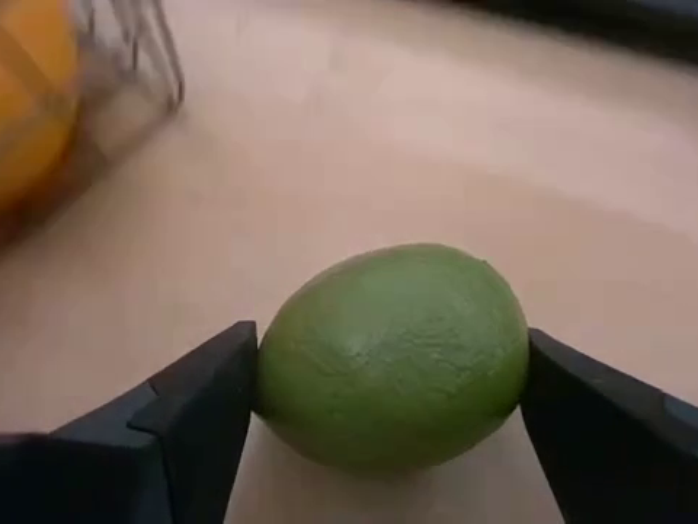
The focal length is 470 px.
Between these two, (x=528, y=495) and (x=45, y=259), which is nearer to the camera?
(x=528, y=495)

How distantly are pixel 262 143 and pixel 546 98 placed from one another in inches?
3.53

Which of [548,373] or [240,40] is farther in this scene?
[240,40]

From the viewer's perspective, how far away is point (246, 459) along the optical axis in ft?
0.374

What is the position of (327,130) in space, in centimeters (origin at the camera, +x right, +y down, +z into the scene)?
(-0.7, -4.1, 14.6)

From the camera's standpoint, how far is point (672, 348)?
11.9 centimetres

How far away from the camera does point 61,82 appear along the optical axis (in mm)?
125

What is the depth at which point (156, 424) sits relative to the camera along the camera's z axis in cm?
6.1

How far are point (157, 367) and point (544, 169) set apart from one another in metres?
0.122

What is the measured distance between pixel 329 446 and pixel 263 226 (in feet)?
0.227

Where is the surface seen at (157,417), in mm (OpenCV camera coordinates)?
(-26, 21, 63)

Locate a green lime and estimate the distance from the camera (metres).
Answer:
(390,357), 0.082 metres

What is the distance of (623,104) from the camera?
5.71 inches

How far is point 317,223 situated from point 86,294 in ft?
0.221

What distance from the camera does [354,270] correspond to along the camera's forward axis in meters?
0.095

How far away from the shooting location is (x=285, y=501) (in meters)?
0.111

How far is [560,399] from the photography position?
0.281 feet
